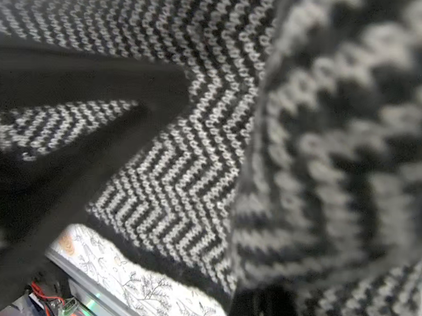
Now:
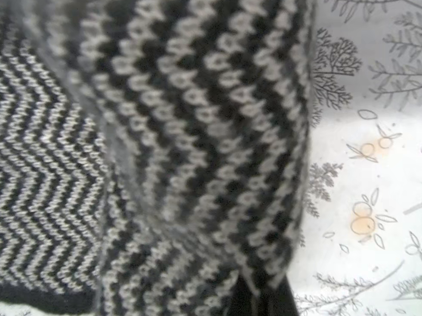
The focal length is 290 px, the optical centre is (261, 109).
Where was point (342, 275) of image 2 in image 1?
out of view
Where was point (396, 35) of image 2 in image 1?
out of view
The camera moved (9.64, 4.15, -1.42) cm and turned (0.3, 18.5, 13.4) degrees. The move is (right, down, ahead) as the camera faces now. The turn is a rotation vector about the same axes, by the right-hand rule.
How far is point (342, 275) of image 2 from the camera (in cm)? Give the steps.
In image 1: out of view, so can't triangulate
Estimated depth ≈ 17.4 cm
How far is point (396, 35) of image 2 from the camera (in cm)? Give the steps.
In image 1: out of view, so can't triangulate
Estimated depth ≈ 12.8 cm
